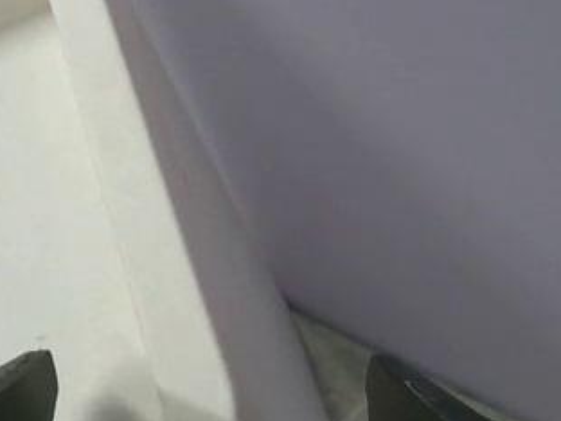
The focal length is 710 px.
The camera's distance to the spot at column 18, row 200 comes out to 19.2 cm.
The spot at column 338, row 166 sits 28.1 cm from the camera.
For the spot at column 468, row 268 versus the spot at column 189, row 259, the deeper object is the spot at column 468, row 268.
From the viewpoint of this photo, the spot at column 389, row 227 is 29.7 cm away.
